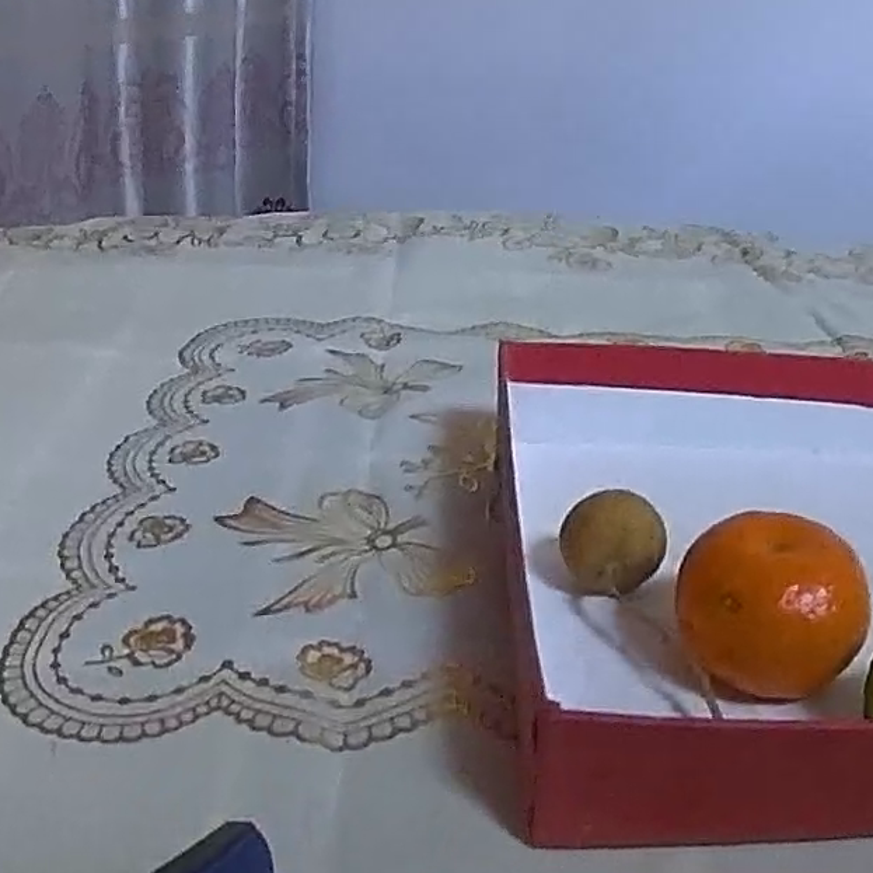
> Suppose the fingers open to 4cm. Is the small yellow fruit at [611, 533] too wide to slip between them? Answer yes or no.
no
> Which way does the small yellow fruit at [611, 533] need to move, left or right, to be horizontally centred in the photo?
left
